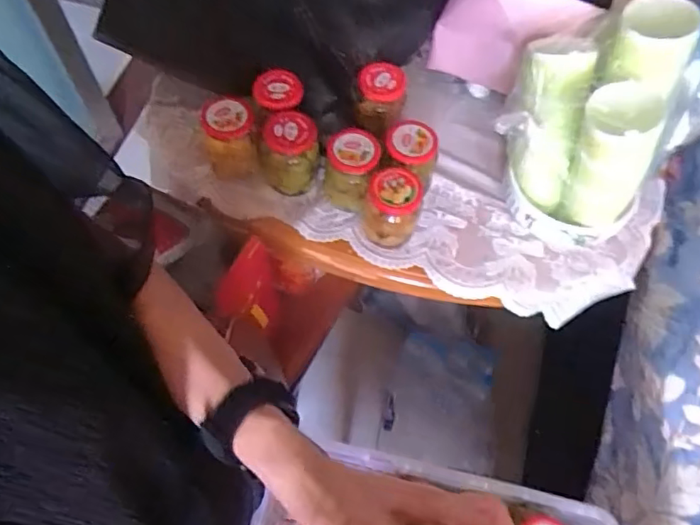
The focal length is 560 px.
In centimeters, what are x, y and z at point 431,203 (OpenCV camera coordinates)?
(12.8, -9.3, 87.6)

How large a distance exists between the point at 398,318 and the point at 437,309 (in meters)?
0.101

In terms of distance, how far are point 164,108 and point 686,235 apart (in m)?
0.855

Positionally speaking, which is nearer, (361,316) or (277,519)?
(277,519)

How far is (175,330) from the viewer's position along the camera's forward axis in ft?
1.273

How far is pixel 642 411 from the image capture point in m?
0.797

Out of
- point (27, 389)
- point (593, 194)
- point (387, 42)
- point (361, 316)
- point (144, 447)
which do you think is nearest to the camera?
point (27, 389)

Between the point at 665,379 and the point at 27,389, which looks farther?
the point at 665,379

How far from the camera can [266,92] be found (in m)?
0.818

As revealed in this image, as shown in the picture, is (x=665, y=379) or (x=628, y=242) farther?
(x=628, y=242)

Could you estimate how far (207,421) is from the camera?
34.9 centimetres

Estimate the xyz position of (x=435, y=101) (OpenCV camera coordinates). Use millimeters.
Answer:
(153, -290, 1005)

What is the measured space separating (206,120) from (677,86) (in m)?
0.592

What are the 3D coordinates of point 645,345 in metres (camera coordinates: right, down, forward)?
(0.432, 0.121, 0.814)

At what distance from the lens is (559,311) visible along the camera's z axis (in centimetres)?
84.3

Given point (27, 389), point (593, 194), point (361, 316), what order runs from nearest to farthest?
point (27, 389), point (593, 194), point (361, 316)

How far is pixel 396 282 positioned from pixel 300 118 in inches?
10.83

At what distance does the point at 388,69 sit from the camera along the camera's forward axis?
83.8cm

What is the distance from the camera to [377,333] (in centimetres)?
144.7

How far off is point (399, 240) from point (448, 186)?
14.3cm

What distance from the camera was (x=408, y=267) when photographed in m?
0.818

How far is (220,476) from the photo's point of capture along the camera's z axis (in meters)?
0.453

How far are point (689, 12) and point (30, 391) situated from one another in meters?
0.737
